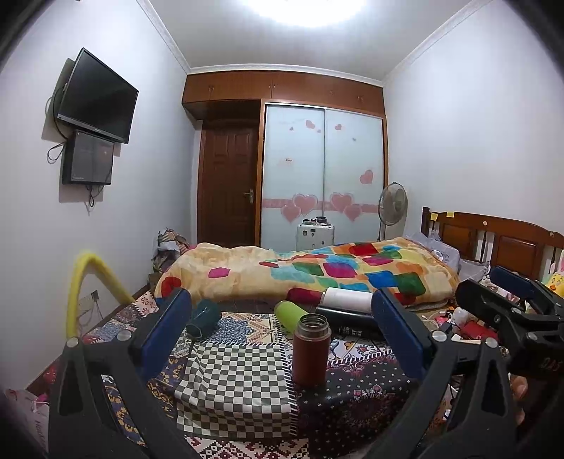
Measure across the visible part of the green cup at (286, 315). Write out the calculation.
True span ≈ 6.1 cm
Endpoints: (280, 325), (295, 304)
Span in the image = sqrt((295 - 280)^2 + (325 - 304)^2) = 26 px
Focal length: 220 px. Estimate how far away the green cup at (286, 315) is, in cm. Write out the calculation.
Depth = focal length * true span / span in the image = 220 * 6.1 / 26 = 51.6 cm
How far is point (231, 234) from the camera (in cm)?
299.3
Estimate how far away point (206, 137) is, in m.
2.82
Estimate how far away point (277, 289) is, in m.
0.78
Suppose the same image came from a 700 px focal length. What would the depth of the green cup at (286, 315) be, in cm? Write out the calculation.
Depth = focal length * true span / span in the image = 700 * 6.1 / 26 = 164.2 cm
